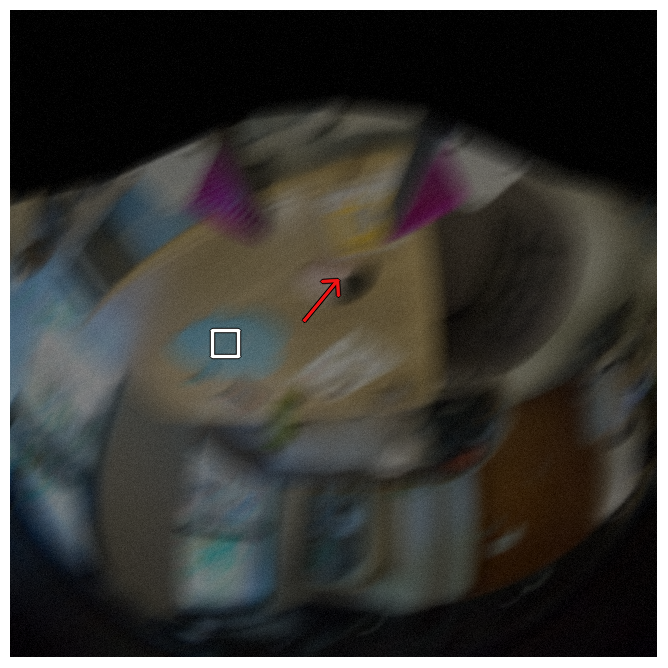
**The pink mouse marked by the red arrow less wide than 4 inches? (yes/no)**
Yes.

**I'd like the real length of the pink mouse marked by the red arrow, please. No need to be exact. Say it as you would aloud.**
Four inches.

